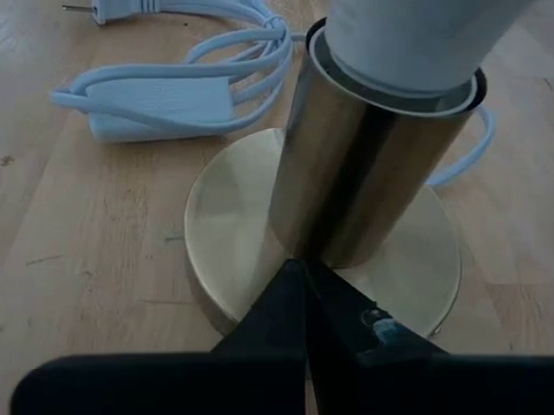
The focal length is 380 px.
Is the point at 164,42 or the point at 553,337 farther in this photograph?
the point at 164,42

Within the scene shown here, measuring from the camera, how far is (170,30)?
0.716 ft

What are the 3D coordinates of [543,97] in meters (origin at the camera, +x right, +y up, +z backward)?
(0.166, 0.069, -0.235)

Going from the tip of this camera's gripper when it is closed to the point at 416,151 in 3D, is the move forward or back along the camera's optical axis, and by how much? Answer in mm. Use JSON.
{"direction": "back", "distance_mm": 32}

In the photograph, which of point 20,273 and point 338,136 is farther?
point 20,273

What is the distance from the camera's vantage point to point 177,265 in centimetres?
12.7

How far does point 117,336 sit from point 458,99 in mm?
109

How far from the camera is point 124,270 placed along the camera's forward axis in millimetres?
123

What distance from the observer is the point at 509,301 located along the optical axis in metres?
0.139

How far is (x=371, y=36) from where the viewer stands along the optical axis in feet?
0.212

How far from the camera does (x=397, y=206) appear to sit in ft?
0.309

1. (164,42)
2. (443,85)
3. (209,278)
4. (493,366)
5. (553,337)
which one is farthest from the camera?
(164,42)

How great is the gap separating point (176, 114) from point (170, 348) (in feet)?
0.296

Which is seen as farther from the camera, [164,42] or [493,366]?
[164,42]

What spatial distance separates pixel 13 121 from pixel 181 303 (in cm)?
11.3

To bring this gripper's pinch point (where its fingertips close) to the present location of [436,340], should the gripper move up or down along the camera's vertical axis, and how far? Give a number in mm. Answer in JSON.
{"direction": "down", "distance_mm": 25}

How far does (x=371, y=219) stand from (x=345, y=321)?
3.3cm

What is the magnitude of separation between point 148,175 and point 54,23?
12.8 centimetres

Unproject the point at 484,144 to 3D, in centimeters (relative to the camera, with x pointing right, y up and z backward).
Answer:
(10.3, 3.1, -18.7)

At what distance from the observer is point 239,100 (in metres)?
0.172

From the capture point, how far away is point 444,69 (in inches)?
2.60

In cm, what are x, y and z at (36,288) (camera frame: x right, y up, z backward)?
(-7.6, -2.6, -11.5)

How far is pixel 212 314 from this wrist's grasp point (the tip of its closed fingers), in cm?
2.9

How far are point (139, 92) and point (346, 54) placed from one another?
109 mm

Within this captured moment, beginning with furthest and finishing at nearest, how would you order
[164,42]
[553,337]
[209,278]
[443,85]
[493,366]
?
[164,42] → [553,337] → [209,278] → [443,85] → [493,366]

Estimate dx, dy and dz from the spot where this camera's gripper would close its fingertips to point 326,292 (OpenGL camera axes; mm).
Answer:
(3, 1, 28)

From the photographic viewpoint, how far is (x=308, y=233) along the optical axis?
103mm
